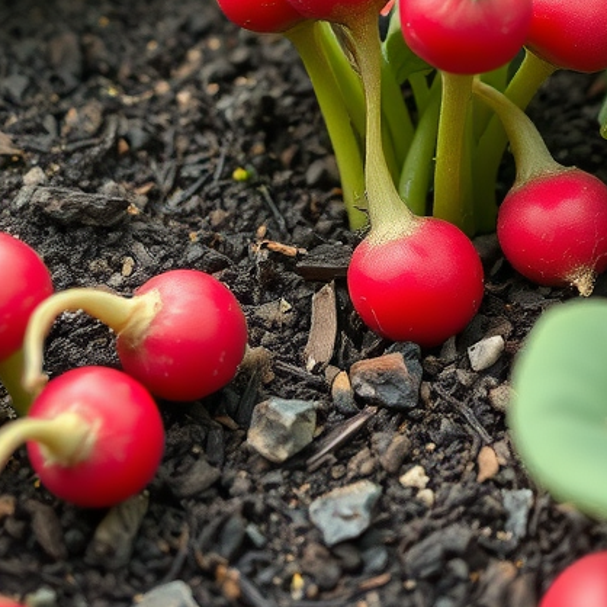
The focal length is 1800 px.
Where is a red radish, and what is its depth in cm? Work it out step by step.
Position in the image: (157, 333)
Edges: (28, 327), (246, 337)
Apparent size = sqrt((246 - 28)^2 + (337 - 327)^2) = 218 px
Real size: about 4.2 cm
Distance from the camera = focal length * real size / apparent size = 1800 * 4.2 / 218 = 34.7 cm
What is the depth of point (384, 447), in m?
0.354
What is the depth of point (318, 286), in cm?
39.3
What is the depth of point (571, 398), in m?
0.285
